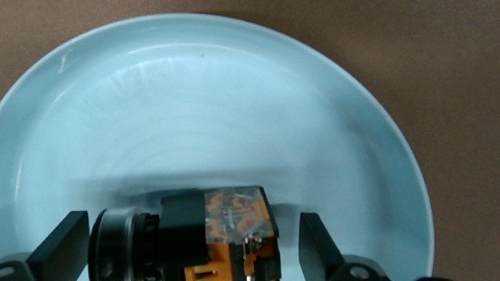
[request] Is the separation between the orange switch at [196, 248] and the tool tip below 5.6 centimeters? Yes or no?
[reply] yes
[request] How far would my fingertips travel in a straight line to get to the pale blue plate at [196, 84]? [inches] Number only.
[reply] 2.8
